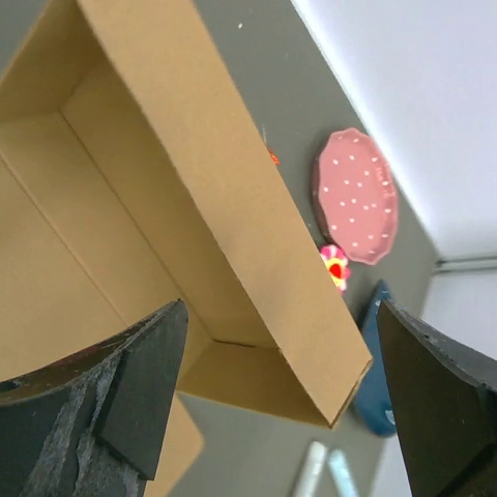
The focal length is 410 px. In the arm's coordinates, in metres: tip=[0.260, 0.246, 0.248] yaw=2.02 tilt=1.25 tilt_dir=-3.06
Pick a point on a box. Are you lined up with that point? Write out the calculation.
Box: at (122, 188)
Spot straight below the gripper: (56, 321)
Offset right in the picture ≈ 0.033 m
Offset up in the picture ≈ 0.111 m
Picture right, in the arm's axes = (cos(yaw), sin(yaw)) = (cos(2.02), sin(2.02)) = (-0.434, 0.901)
Picture up, in the arm's axes = (-sin(yaw), cos(yaw)) = (-0.901, -0.434)
Move = offset right × picture right + offset up × picture up = 0.033 × (-0.434, 0.901) + 0.111 × (-0.901, -0.434) = (-0.114, -0.018) m
Goal = tip + move = (0.260, 0.246) + (-0.114, -0.018) = (0.146, 0.228) m
Distance to move = √((-0.114)² + (-0.018)²) = 0.115 m
Lined up (within 0.02 m)? 0.115 ≥ 0.02, so no
